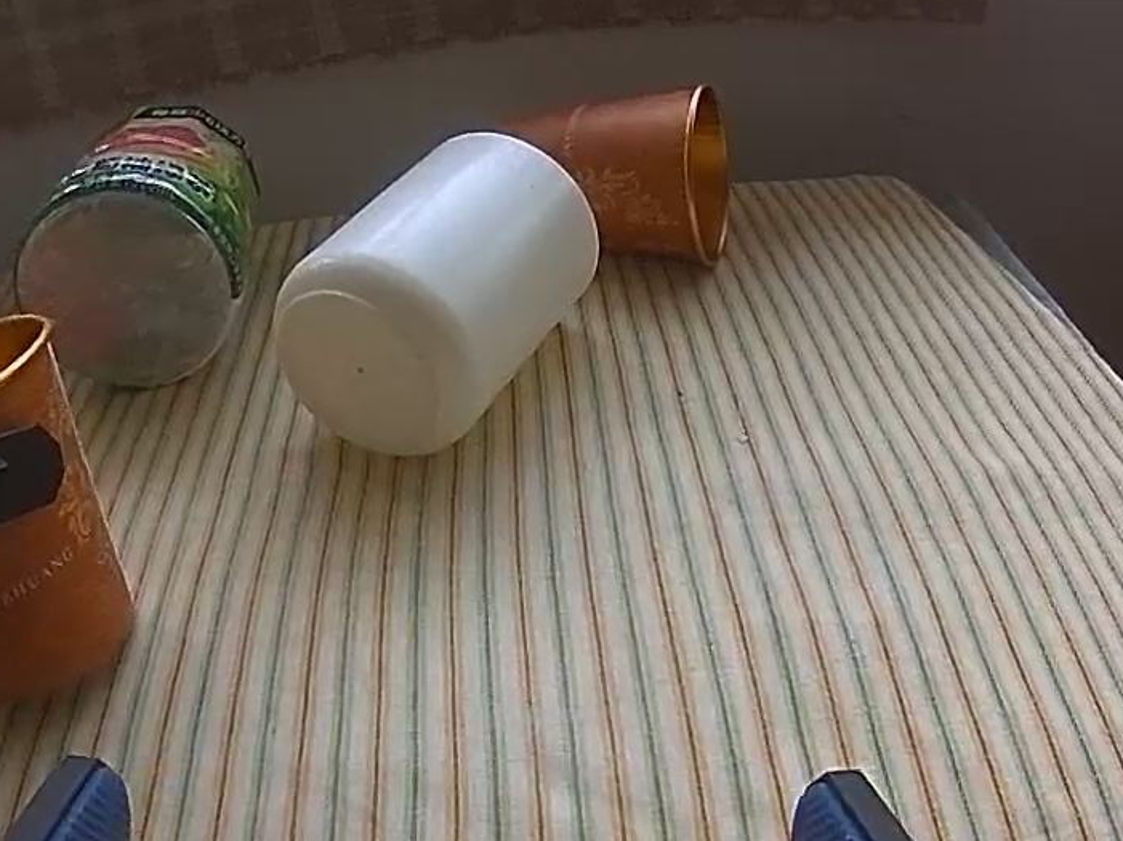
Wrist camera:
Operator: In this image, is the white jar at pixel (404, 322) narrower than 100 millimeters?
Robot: yes
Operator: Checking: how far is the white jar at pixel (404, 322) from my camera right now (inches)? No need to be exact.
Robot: Close to 11 inches.
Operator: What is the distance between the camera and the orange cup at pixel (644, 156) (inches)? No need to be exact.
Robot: It's roughly 14 inches from the lens.
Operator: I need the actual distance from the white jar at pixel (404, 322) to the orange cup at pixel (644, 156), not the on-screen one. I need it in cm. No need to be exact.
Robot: Roughly 14 centimeters in a straight line.
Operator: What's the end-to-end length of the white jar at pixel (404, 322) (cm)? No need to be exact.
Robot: That's around 12 centimeters.
